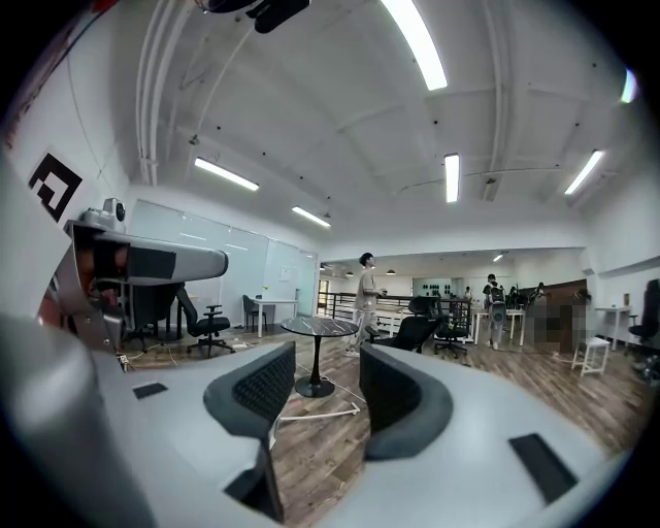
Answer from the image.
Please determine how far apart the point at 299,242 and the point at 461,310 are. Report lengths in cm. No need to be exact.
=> My estimate is 492 centimeters.
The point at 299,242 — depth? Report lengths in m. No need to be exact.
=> Close to 4.84 meters.
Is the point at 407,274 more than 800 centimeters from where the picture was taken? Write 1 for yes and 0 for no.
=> 0
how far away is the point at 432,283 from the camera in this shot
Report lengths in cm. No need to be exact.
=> I'd estimate 455 centimeters.
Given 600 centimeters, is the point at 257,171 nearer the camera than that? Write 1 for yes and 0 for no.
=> 1
